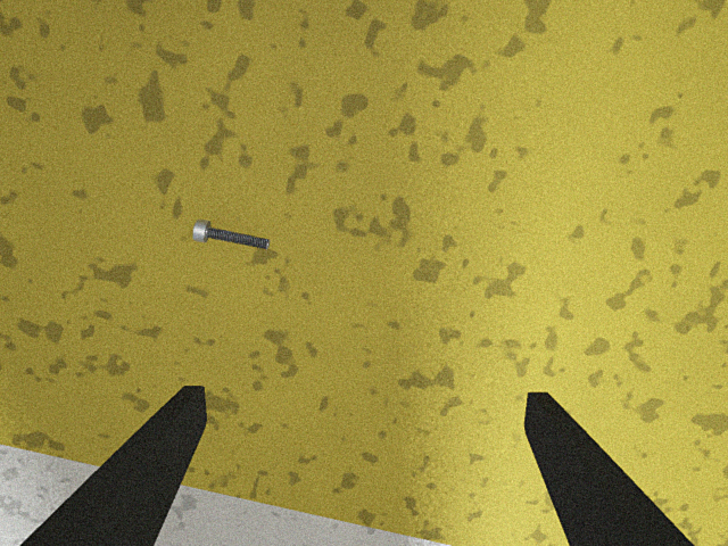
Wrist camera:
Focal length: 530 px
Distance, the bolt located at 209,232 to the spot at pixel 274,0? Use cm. 7 cm.
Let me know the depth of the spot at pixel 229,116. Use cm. 17 cm.
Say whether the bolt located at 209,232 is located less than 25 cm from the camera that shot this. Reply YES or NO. YES.
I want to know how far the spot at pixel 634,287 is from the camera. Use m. 0.19 m.
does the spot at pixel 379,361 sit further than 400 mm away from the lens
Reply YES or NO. NO.
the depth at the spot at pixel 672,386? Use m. 0.20 m.
